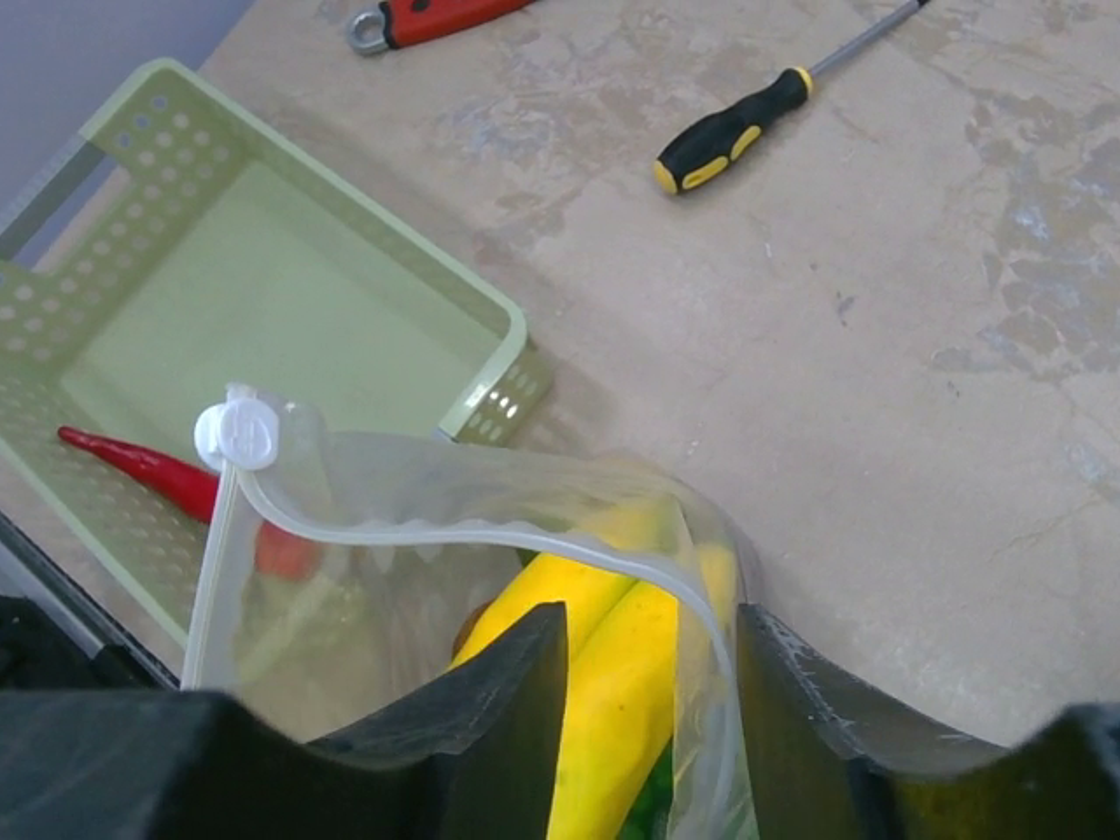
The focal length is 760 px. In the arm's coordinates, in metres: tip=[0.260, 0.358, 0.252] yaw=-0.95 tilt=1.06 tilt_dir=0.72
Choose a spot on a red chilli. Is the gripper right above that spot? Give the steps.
Red chilli: pixel (133, 464)
Spot straight below the gripper: (739, 652)
Error right in the image ~ -0.330 m
Error up in the image ~ 0.104 m
Image right, in the arm's axes = (cos(yaw), sin(yaw)) = (cos(-0.95), sin(-0.95)) = (0.582, -0.813)
Image up, in the arm's axes = (-sin(yaw), cos(yaw)) = (0.813, 0.582)
Move = error right * image right + error up * image up = -0.330 * (0.582, -0.813) + 0.104 * (0.813, 0.582) = (-0.108, 0.329) m
New position = tip + move = (0.260, 0.358) + (-0.108, 0.329) = (0.152, 0.687) m
Length of the move = sqrt((-0.108)**2 + 0.329**2) = 0.346 m
Lined up (within 0.02 m)? 0.346 >= 0.02, so no
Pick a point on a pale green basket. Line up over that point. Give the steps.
Pale green basket: pixel (364, 214)
Spot straight below the gripper: (739, 652)
Error right in the image ~ -0.183 m
Error up in the image ~ 0.223 m
Image right, in the arm's axes = (cos(yaw), sin(yaw)) = (cos(-0.95), sin(-0.95)) = (0.582, -0.813)
Image up, in the arm's axes = (-sin(yaw), cos(yaw)) = (0.813, 0.582)
Move = error right * image right + error up * image up = -0.183 * (0.582, -0.813) + 0.223 * (0.813, 0.582) = (0.075, 0.279) m
New position = tip + move = (0.260, 0.358) + (0.075, 0.279) = (0.335, 0.637) m
Length of the move = sqrt(0.075**2 + 0.279**2) = 0.289 m
Lined up already (within 0.02 m)? 0.289 >= 0.02, so no
